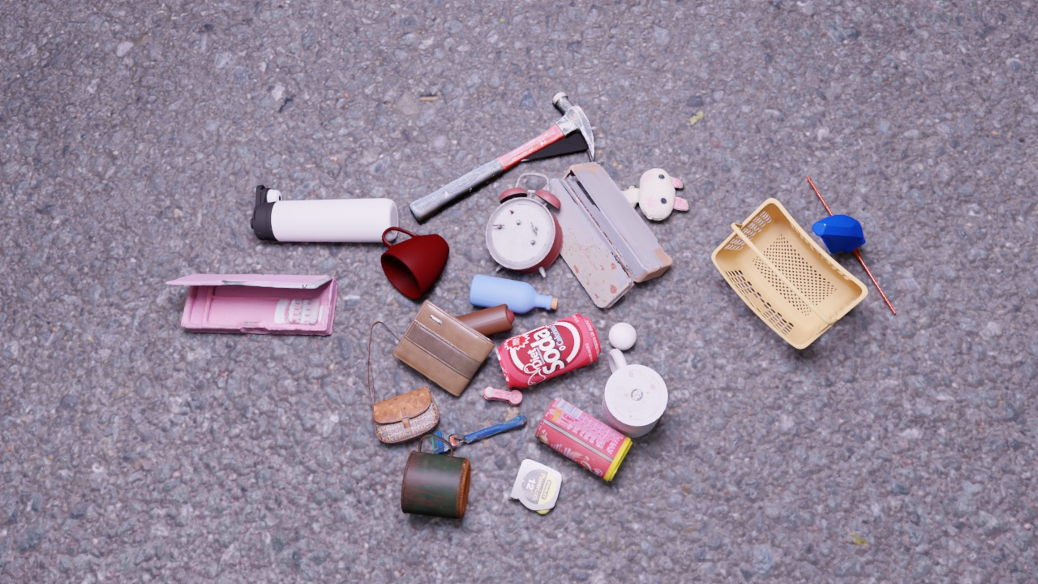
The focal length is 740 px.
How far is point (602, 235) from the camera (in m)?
1.107
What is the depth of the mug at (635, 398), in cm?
103.8
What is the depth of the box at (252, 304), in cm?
111.9
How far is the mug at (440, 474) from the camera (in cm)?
101.6
